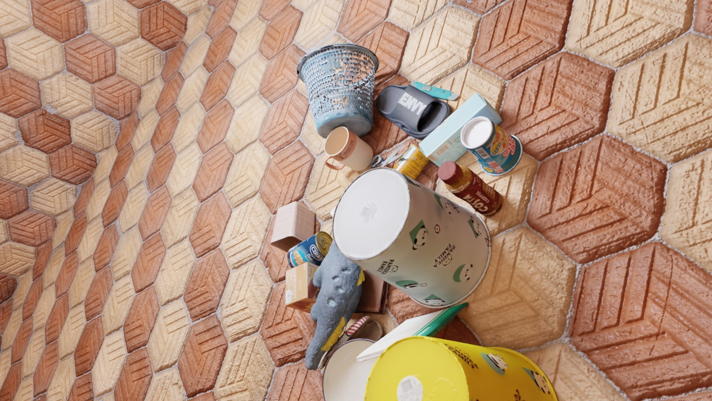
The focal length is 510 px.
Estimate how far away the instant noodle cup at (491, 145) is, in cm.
104.3
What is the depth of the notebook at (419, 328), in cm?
95.3
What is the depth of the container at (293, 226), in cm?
138.5
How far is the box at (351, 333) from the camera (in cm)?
111.5
